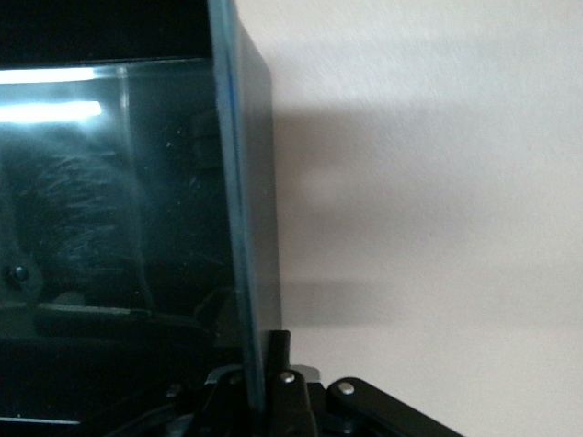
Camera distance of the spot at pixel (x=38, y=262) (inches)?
8.1
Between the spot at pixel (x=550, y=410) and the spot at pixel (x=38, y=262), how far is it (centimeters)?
31.4
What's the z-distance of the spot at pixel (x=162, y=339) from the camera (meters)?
0.211
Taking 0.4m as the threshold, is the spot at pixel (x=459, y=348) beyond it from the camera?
No.
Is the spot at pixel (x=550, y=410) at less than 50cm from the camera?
Yes.
